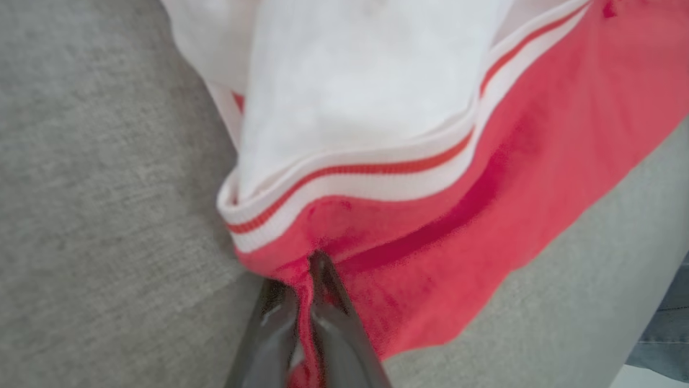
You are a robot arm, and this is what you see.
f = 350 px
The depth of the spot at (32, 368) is 2.5 in.
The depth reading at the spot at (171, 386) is 3.0 in.
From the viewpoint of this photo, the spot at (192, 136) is 3.2 in away.
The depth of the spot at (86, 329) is 2.7 in.
